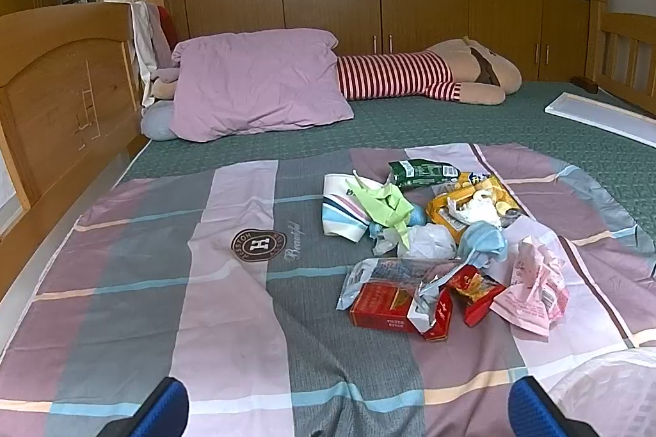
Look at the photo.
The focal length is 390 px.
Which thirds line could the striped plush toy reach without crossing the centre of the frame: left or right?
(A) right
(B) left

(A) right

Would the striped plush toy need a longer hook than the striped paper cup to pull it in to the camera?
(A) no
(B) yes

(B) yes

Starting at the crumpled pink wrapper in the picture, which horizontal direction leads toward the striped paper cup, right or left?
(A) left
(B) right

(A) left

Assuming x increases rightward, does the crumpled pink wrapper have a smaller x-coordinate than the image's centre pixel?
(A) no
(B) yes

(A) no

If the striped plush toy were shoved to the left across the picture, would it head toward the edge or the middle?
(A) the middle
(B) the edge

(A) the middle

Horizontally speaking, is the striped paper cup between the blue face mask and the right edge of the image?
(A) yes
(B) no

(B) no

